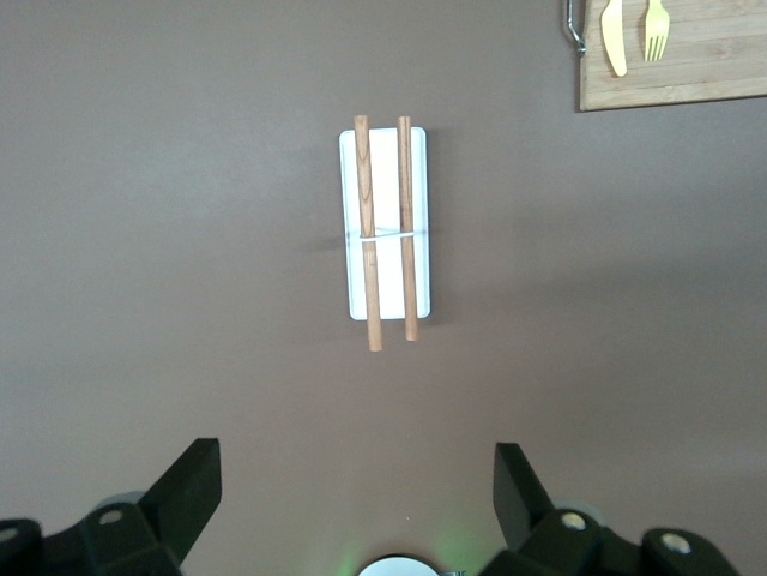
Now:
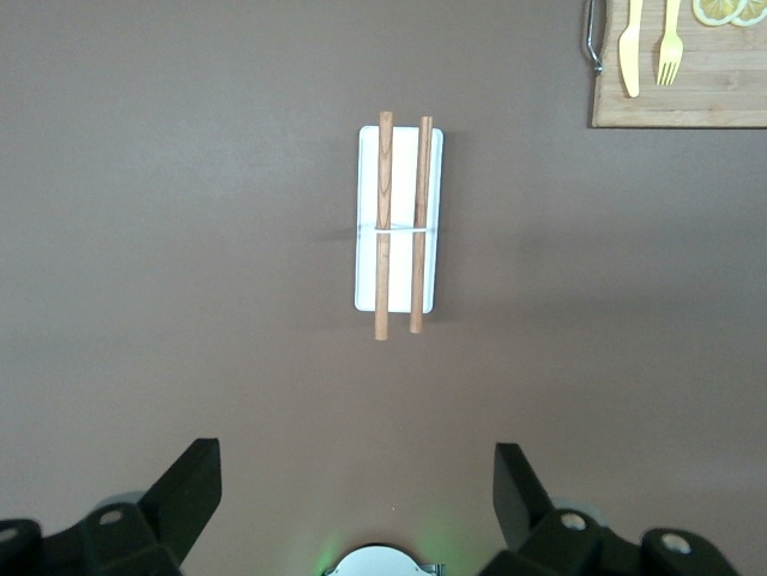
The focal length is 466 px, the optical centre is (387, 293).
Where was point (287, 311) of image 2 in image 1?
[281, 326]
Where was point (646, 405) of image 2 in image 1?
[661, 394]
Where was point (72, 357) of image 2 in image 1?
[72, 388]
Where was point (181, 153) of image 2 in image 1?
[161, 174]
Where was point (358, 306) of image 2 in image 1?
[353, 315]
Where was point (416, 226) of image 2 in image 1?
[403, 230]
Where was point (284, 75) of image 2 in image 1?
[257, 86]
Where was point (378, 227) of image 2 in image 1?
[362, 235]
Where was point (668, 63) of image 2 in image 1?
[655, 37]
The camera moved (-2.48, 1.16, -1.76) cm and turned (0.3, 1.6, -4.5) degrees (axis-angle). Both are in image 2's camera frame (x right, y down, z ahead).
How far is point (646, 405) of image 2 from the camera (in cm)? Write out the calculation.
Match in image 1: (661, 394)
Lens distortion: small
Corrected for the turn = (661, 394) rotated by (-0.3, -1.6, 4.5) degrees = (635, 415)
Parallax in x = 635 - 646 = -11 px
Pixels from centre = 635 - 387 = 248 px
Depth = (focal length · move right - pixels from centre · move ahead) / parallax = (466 · (-2.48) - 248 · (-1.76)) / (-11) = (-1155.68 - (-436.48)) / (-11) = -719.2 / (-11) = 65.4 cm
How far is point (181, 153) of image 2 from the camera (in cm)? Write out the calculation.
Match in image 1: (161, 174)
Lens distortion: small
Corrected for the turn = (161, 174) rotated by (-0.3, -1.6, 4.5) degrees = (155, 157)
Parallax in x = 155 - 181 = -26 px
Pixels from centre = 155 - 387 = -232 px
Depth = (focal length · move right - pixels from centre · move ahead) / parallax = (466 · (-2.48) - (-232) · (-1.76)) / (-26) = (-1155.68 - 408.32) / (-26) = -1564 / (-26) = 60.2 cm
